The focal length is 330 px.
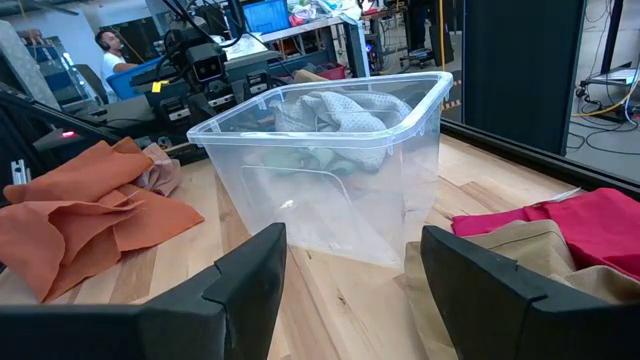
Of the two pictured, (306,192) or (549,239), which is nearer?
(549,239)

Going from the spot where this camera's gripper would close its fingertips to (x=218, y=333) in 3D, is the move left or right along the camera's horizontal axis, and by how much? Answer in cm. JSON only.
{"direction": "left", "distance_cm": 2.8}

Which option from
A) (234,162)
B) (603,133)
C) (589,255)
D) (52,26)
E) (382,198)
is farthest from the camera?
(52,26)

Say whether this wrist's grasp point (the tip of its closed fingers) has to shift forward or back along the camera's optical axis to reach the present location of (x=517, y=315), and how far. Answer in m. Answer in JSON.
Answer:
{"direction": "back", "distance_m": 0.048}

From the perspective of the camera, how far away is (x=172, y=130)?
0.548 m

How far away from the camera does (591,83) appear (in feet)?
8.695

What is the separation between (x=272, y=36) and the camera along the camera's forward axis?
2584mm

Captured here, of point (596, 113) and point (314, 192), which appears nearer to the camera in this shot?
point (314, 192)

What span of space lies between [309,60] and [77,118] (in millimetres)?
2902

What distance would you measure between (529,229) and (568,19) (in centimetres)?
185.6

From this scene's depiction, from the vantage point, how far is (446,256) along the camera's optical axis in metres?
0.087

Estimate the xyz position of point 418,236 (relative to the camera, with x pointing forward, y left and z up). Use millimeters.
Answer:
(357, -105, -59)

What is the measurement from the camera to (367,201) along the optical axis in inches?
11.63

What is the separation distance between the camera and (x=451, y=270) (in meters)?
0.084

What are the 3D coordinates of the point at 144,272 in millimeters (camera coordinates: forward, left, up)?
(395, 220, -110)

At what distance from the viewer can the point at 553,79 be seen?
1.713m

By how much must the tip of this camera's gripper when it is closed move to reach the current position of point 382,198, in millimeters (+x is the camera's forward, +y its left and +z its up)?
(178, -42, 5)

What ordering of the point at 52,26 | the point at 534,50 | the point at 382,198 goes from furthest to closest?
1. the point at 52,26
2. the point at 534,50
3. the point at 382,198

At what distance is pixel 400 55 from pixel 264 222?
5.716 metres

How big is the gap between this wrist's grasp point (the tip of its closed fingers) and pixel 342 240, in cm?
23.7

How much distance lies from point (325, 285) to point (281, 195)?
4.05 inches

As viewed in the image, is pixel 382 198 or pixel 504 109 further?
pixel 504 109

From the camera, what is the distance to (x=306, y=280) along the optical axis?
33.0 centimetres

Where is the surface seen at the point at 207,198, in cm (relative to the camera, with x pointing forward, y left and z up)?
(55.1, 19.8, -2.6)

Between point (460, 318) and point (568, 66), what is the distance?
6.888 ft

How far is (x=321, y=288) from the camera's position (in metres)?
0.316

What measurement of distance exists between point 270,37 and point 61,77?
12.156ft
